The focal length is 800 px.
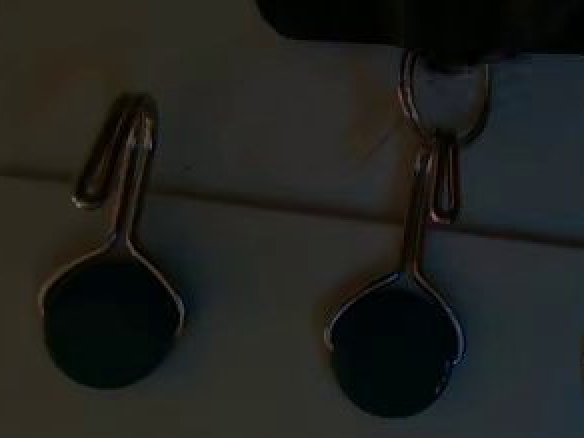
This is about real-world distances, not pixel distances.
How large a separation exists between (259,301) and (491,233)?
0.124 ft

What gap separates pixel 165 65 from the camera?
4.74 inches

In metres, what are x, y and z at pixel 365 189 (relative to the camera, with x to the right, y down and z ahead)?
(0.011, -0.005, 0.122)

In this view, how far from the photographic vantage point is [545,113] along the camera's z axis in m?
0.119

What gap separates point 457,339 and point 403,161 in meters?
0.029

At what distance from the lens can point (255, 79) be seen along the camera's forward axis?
4.73 inches

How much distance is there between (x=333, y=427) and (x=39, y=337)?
47mm

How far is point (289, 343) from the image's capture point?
127mm

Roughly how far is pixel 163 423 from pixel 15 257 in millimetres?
34

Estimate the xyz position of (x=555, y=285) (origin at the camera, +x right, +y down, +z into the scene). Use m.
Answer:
(0.042, 0.011, 0.123)

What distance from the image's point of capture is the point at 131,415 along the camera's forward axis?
130mm

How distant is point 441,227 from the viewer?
0.401 feet

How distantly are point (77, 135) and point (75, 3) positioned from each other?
0.019 metres

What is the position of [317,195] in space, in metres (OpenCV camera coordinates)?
(0.004, -0.004, 0.123)

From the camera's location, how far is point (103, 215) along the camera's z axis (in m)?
0.124

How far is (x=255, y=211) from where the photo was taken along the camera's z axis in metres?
0.123

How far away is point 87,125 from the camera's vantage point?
122 millimetres

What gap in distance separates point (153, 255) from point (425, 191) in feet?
0.140
